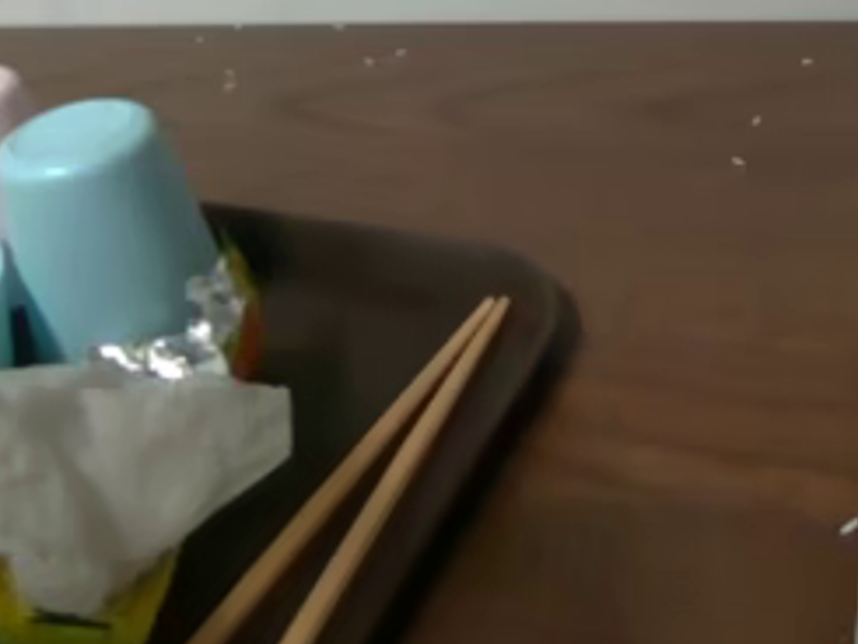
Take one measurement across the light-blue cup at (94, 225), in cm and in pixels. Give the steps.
True size ~ 6.4 cm
Edges: (12, 248), (195, 199)
Size in pixels = sqrt((195 - 12)**2 + (248 - 199)**2) = 189 px
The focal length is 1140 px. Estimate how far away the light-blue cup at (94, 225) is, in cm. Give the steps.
Depth = focal length * true size / size in pixels = 1140 * 6.4 / 189 = 38.6 cm
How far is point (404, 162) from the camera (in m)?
0.52
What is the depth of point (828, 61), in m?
0.55
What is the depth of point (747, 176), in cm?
47.1
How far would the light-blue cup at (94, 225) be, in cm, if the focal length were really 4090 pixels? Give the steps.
Depth = focal length * true size / size in pixels = 4090 * 6.4 / 189 = 138.5 cm
